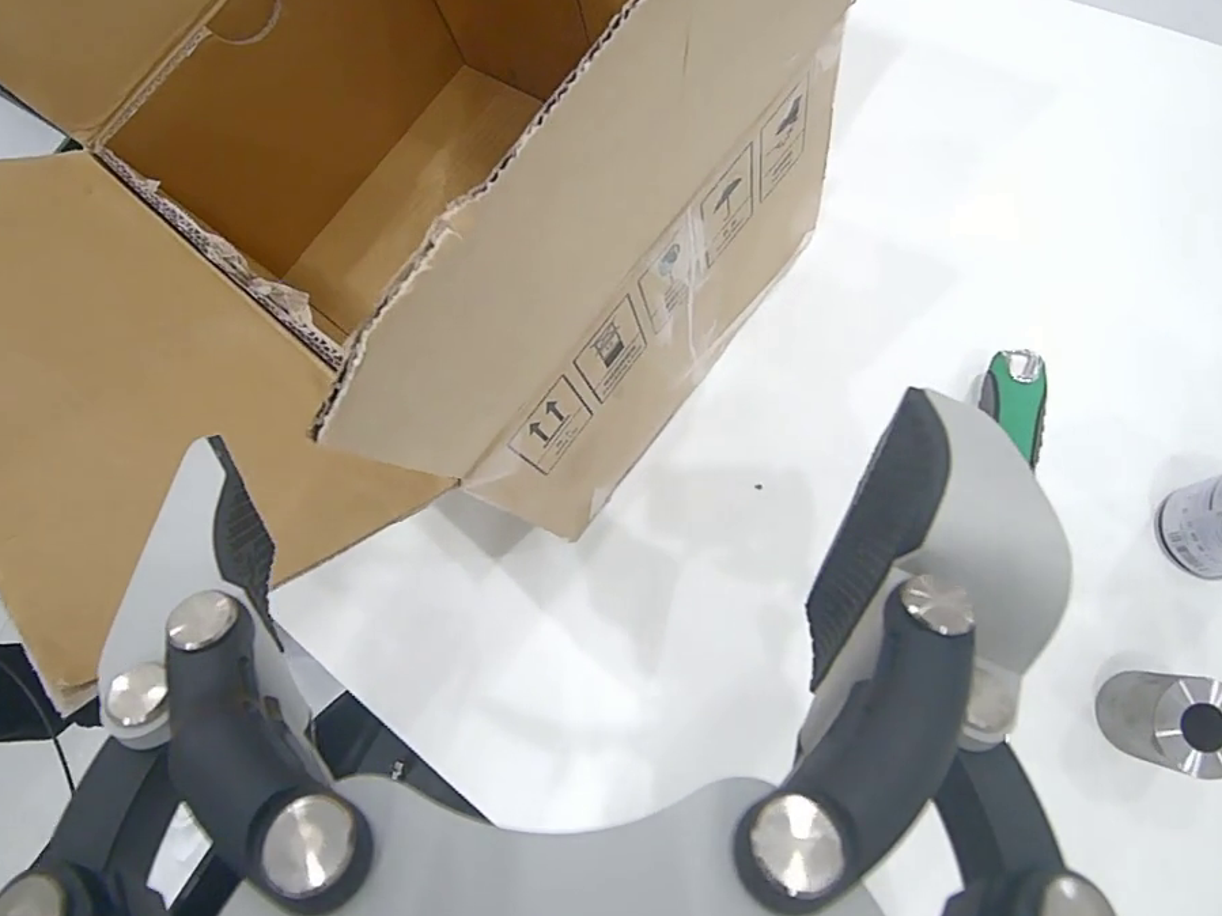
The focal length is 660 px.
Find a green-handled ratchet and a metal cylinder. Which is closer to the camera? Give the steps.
Green-handled ratchet: at (1013, 386), depth ≈ 31.3 cm
Metal cylinder: at (1194, 726), depth ≈ 23.6 cm
Comparison: 23.6 < 31.3
Answer: metal cylinder
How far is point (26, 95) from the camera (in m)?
0.319
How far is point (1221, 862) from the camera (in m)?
0.255
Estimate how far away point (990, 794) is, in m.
0.076
